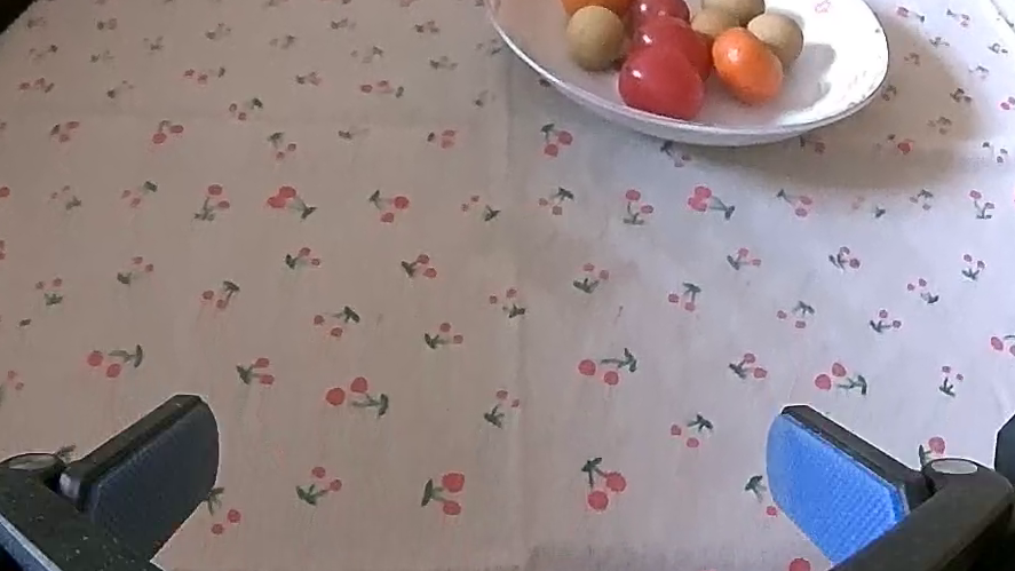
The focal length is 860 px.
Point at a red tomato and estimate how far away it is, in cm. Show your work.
Location: (657, 79)
Endpoints: (621, 69), (704, 89)
Size in the image = √((704 − 621)² + (89 − 69)²) = 85 px
Real size ≈ 3.5 cm
Distance = focal length × real size ÷ size in the image = 860 × 3.5 ÷ 85 = 35.4 cm
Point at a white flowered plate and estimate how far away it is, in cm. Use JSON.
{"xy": [841, 69], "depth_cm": 37.6}
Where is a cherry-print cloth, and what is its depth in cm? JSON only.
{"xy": [491, 342], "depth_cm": 28.0}
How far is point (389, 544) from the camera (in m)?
0.227
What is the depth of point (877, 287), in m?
0.305
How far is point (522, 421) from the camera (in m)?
0.259
